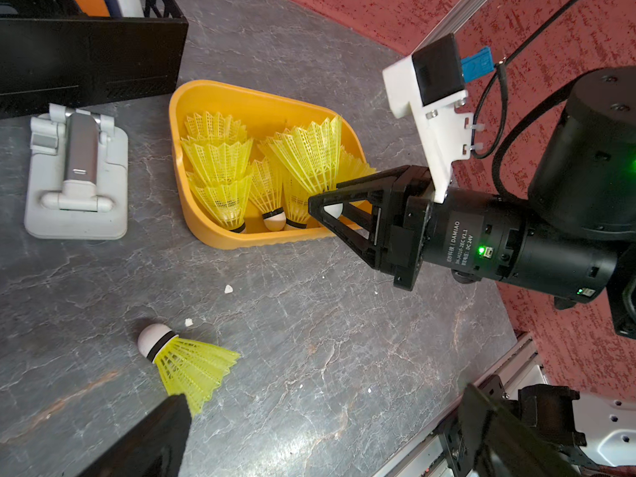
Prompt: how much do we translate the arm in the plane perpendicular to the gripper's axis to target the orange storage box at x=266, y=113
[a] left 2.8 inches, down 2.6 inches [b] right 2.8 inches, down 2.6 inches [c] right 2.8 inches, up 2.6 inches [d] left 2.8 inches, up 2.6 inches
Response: d

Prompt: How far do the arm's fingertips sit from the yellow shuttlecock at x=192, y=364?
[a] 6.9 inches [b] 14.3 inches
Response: a

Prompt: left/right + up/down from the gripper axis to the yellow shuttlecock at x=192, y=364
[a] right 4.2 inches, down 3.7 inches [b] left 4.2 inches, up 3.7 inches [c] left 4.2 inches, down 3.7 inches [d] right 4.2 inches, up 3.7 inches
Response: c

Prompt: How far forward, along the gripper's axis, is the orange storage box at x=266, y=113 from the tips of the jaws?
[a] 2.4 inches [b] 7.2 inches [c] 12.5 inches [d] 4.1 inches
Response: c

